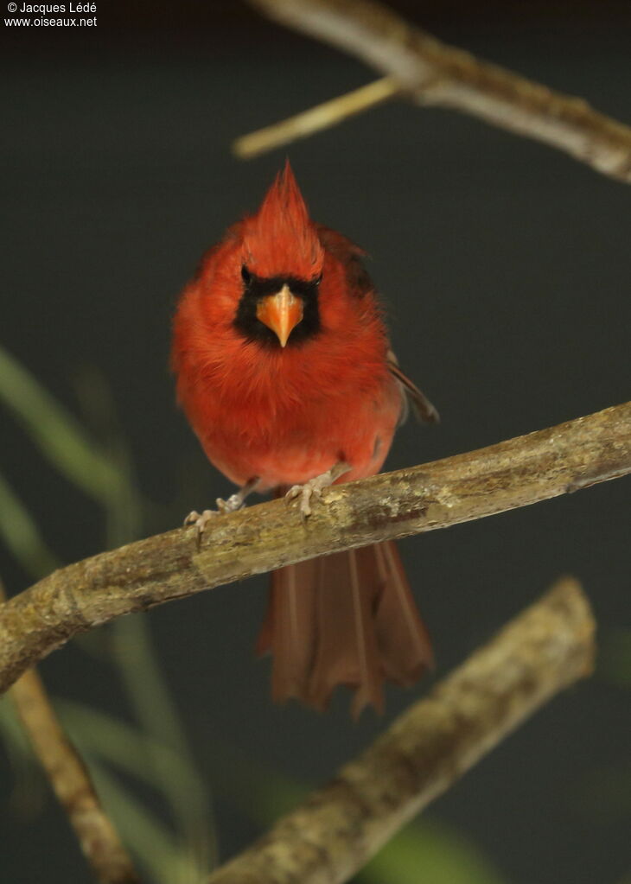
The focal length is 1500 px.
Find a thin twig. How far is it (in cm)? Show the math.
Pixel: (315, 117)
Edges: (234, 151), (397, 84)
Apparent size = √((397 - 234)² + (151 - 84)²) = 176 px
Physical size ≈ 6.2 cm
Distance = focal length × physical size / apparent size = 1500 × 6.2 / 176 = 52.8 cm
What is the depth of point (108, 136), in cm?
75.4
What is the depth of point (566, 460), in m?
0.55
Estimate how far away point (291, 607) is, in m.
0.72
